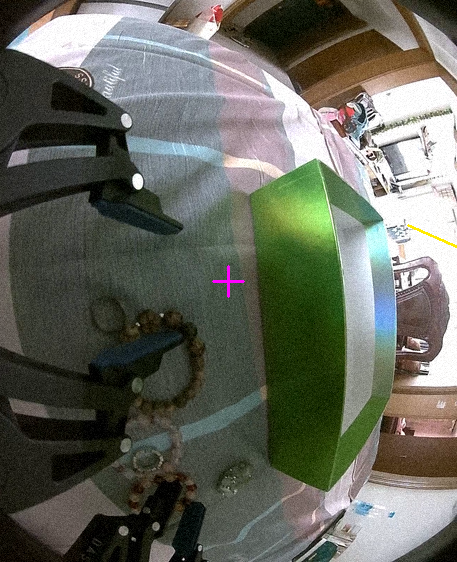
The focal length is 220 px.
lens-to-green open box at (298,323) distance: 144 millimetres
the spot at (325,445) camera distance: 117 millimetres
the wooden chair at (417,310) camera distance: 661 millimetres
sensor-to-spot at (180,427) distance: 119 millimetres
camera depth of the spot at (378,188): 3436 millimetres
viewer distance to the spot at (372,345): 263 millimetres
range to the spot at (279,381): 158 millimetres
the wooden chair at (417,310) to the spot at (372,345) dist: 698 millimetres
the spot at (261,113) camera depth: 210 millimetres
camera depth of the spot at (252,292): 171 millimetres
